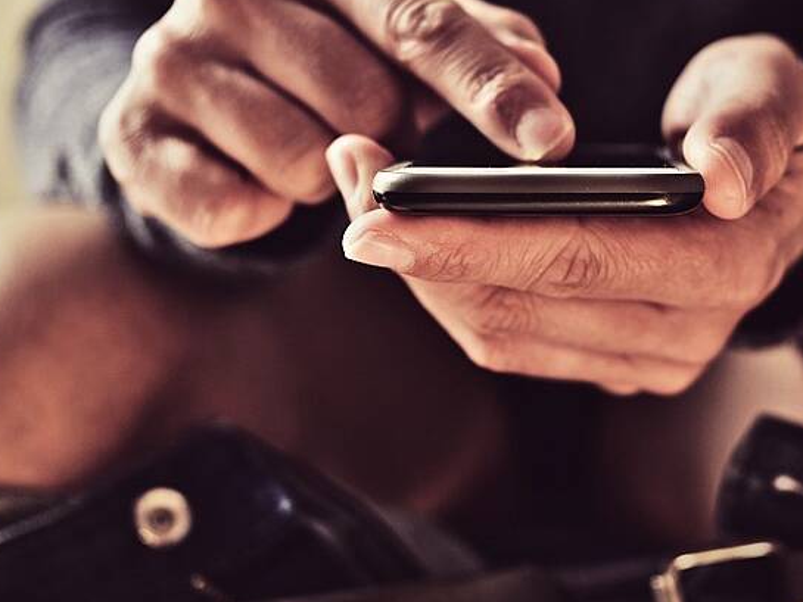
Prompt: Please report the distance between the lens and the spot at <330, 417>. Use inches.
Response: roughly 23.3 in

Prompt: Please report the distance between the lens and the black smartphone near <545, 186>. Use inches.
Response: roughly 15.7 in

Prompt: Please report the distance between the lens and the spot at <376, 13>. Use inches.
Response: roughly 18.3 in

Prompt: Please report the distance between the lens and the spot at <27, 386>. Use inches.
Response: roughly 19.8 in

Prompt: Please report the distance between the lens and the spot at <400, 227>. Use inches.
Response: roughly 15.9 in

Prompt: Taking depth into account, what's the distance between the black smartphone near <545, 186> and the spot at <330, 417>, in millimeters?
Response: roughly 216 mm

